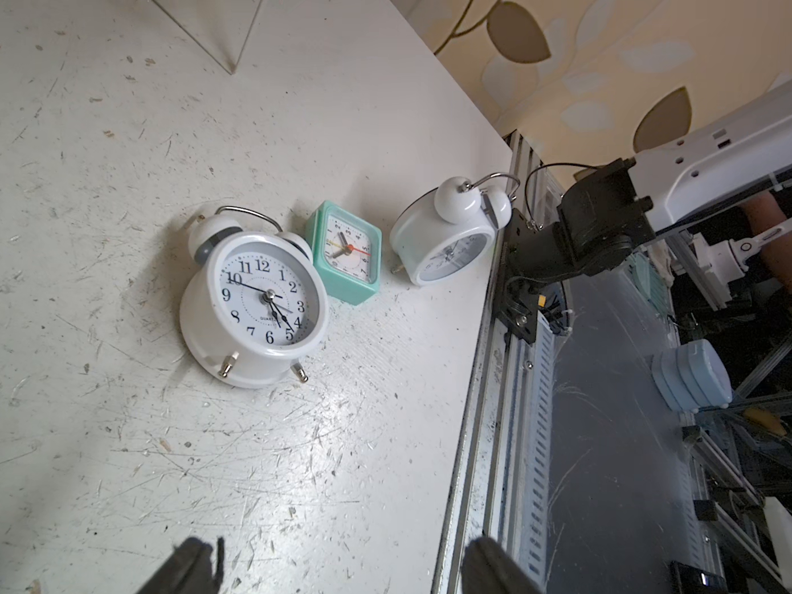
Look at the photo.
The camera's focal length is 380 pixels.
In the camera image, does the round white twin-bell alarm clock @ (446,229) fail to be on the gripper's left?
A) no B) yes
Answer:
B
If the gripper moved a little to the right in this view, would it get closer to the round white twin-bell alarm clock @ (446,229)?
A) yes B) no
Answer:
A
